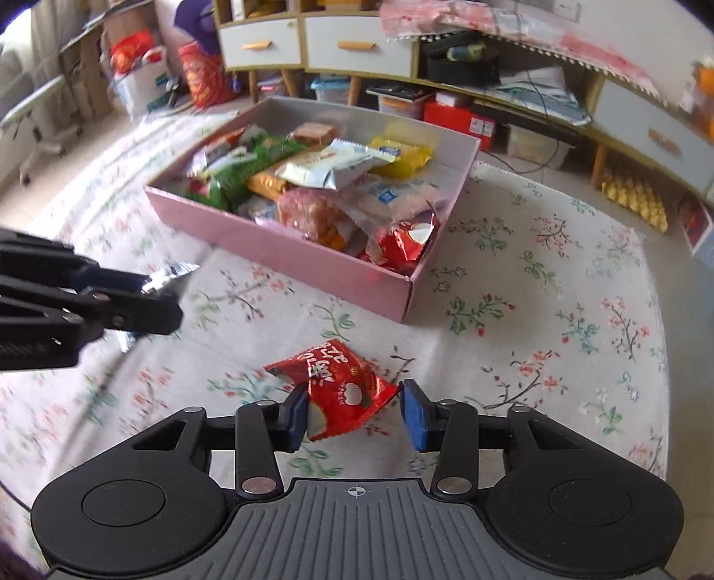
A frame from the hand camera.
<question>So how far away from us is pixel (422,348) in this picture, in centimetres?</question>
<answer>20.3 cm</answer>
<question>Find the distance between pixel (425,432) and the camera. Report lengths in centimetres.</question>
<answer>9.1 cm</answer>
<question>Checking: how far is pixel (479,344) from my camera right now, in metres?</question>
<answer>0.204 m</answer>
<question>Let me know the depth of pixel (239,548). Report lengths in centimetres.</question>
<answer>4.0 cm</answer>
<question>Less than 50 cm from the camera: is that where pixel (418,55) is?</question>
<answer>No</answer>
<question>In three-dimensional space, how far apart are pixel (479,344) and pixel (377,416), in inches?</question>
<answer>3.1 in</answer>
